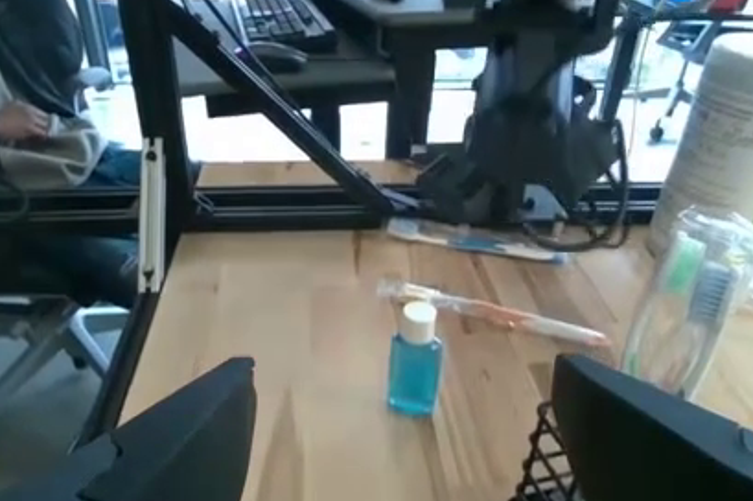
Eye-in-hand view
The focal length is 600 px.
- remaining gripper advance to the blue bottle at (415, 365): 26.6cm.
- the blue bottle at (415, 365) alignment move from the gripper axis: Right: 2.8cm / down: 14.9cm.
